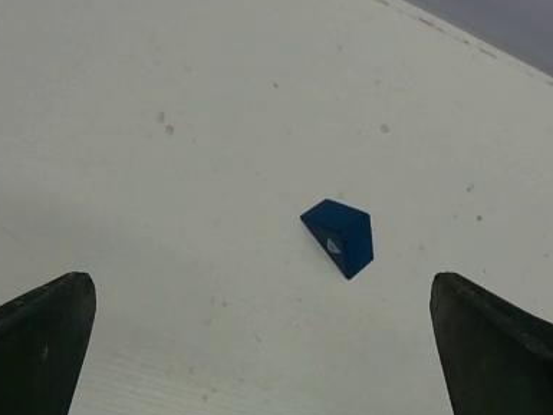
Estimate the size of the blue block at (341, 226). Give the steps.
Actual span ≈ 5.6 cm
Opposite edges: (322, 201), (370, 262)
Apparent span = sqrt((370 - 322)^2 + (262 - 201)^2) = 78 px
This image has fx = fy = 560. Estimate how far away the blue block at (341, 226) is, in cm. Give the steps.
Depth = focal length * actual span / apparent span = 560 * 5.6 / 78 = 40.2 cm
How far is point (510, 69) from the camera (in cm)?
56.4
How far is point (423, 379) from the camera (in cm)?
38.7
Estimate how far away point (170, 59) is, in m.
0.411
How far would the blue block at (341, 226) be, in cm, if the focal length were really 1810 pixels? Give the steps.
Depth = focal length * actual span / apparent span = 1810 * 5.6 / 78 = 129.9 cm
